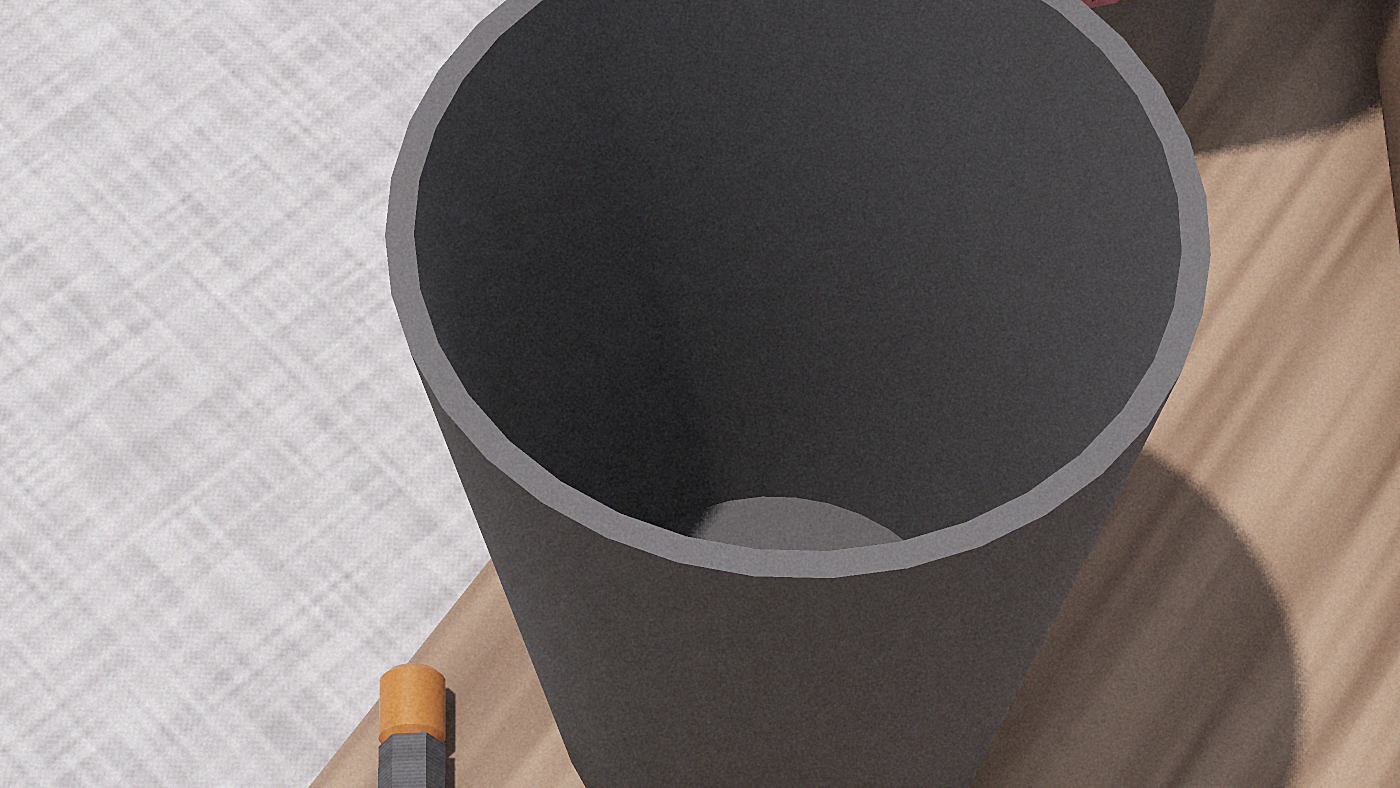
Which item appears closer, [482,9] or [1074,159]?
[1074,159]

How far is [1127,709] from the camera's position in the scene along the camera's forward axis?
38.9cm

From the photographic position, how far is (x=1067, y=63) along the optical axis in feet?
1.036

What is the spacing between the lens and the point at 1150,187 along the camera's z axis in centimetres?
30.7

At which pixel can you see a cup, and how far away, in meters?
(793, 359), 0.378 meters

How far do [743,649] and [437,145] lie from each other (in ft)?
0.207

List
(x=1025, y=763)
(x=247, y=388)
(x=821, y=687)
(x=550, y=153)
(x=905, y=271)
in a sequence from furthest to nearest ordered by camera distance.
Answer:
1. (x=247, y=388)
2. (x=1025, y=763)
3. (x=905, y=271)
4. (x=550, y=153)
5. (x=821, y=687)

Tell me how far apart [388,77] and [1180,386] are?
0.435 ft

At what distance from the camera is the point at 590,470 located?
37.6 cm

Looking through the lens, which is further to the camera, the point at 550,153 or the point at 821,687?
the point at 550,153

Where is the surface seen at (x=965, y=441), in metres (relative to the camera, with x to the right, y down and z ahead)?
(0.035, 0.006, 0.372)

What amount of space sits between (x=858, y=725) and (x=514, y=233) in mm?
69

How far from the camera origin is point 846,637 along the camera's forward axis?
29.1 cm

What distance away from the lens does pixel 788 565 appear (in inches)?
10.86

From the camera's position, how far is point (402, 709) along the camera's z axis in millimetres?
379

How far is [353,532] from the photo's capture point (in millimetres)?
405

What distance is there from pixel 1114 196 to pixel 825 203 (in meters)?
0.048

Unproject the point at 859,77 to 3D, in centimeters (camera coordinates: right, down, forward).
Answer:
(1.9, -3.7, 33.6)
